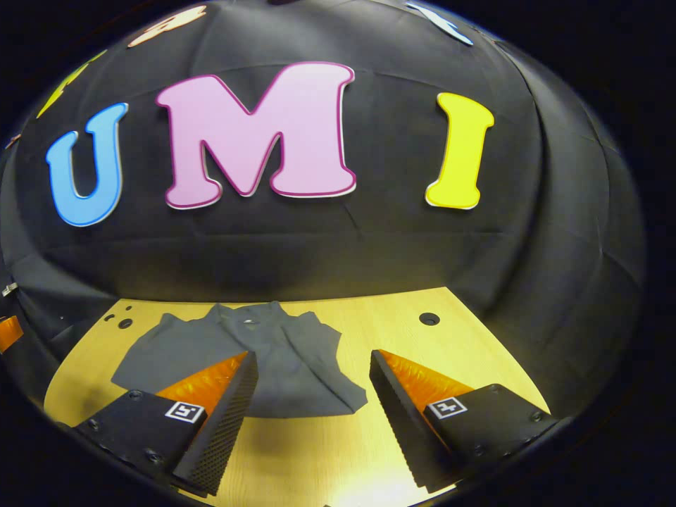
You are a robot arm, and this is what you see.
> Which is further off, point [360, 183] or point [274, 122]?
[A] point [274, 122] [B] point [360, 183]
B
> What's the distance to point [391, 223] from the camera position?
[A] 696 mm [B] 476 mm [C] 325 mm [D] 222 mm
B
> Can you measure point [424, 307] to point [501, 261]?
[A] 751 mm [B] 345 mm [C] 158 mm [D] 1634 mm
B
